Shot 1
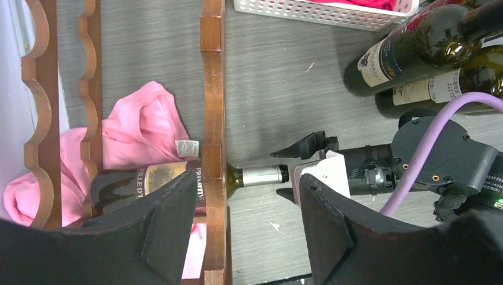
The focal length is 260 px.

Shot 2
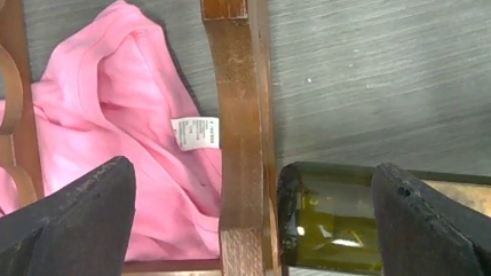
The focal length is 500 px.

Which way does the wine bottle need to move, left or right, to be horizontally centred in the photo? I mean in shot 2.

left

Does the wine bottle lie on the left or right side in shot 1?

left

